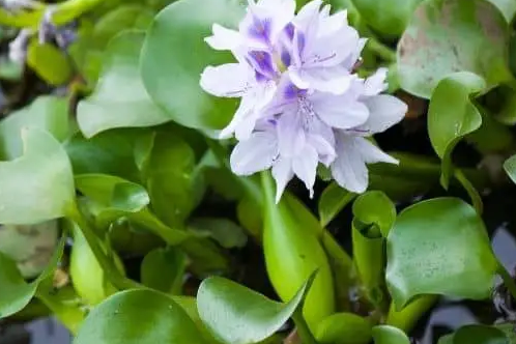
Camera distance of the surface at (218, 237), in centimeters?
90.9

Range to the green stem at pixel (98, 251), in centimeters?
83.7

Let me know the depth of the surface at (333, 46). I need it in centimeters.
74.6

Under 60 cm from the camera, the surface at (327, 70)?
Nope

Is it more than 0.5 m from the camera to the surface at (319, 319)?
Yep

